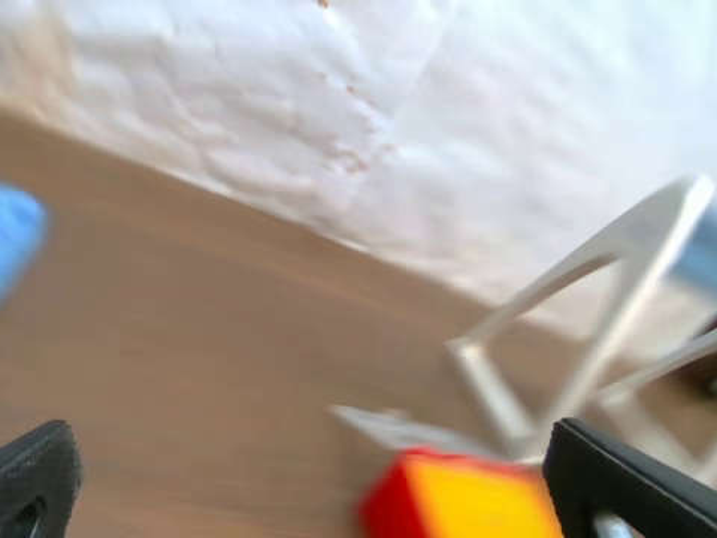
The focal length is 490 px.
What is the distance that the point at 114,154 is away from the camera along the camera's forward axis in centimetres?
53.0

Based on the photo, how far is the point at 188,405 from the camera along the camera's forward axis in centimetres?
30.9

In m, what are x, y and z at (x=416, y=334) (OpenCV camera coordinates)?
(0.066, 0.076, 0.579)

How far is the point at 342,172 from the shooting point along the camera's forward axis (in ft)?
2.097

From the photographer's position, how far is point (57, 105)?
1.626ft

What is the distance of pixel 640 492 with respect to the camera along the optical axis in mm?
73

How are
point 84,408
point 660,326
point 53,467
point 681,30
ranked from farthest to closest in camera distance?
point 660,326 > point 681,30 > point 84,408 > point 53,467

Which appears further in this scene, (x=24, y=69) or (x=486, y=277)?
(x=486, y=277)

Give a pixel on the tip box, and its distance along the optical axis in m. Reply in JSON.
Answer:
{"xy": [459, 499], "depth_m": 0.299}

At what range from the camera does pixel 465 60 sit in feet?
2.013

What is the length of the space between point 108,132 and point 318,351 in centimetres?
35.2

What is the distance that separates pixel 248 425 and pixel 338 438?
0.243ft

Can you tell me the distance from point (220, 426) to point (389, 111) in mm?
448

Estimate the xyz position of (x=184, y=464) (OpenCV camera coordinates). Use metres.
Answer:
(-0.102, 0.114, 0.273)

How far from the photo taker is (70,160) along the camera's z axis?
46.9cm

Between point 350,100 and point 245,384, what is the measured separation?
0.384 m

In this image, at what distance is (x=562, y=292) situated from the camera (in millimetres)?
872

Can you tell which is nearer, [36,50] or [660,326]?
[36,50]
